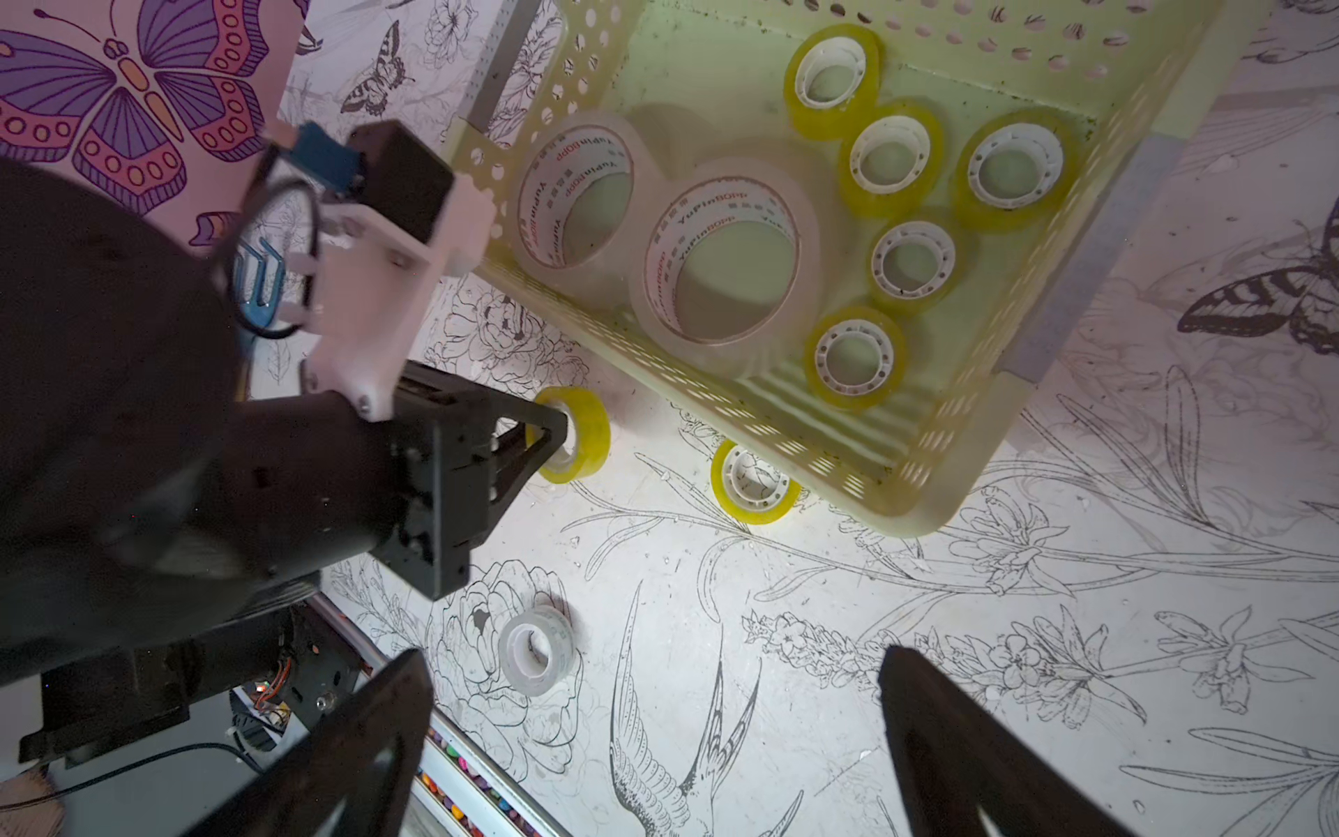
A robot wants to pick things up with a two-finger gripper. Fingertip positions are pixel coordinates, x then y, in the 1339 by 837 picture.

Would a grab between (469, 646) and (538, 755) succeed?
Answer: No

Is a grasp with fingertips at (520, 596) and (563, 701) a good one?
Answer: Yes

